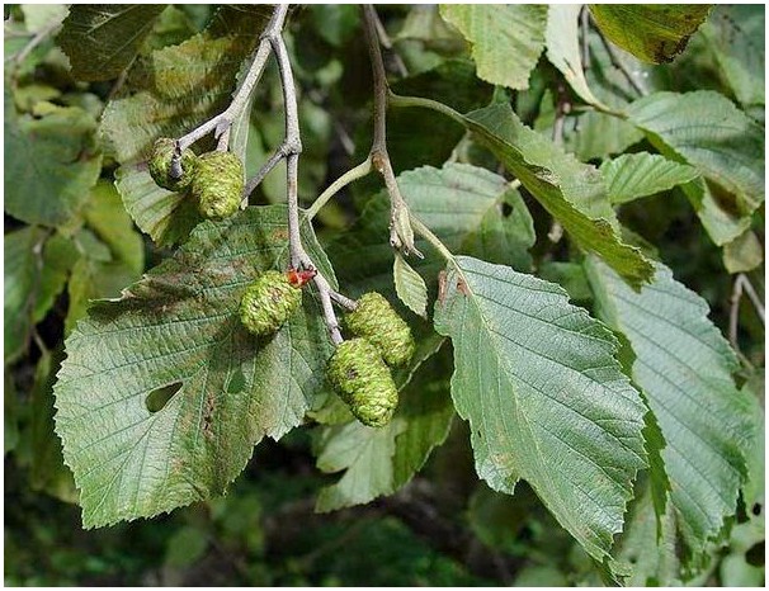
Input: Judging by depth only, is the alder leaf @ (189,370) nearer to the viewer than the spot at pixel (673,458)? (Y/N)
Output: Y.
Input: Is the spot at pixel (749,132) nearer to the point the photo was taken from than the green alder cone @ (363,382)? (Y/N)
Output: N.
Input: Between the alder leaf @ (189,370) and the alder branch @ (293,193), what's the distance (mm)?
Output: They're about 53 millimeters apart.
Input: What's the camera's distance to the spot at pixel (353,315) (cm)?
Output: 36.1 centimeters from the camera.
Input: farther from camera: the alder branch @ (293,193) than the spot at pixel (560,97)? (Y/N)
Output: N.
